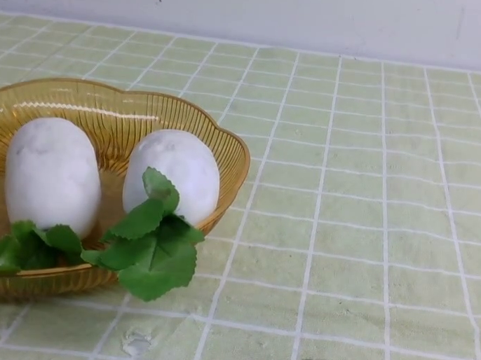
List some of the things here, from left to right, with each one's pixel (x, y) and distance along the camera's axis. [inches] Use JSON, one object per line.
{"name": "white oval object", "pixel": [52, 175], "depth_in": 14.2}
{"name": "white oval object", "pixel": [181, 156], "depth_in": 14.1}

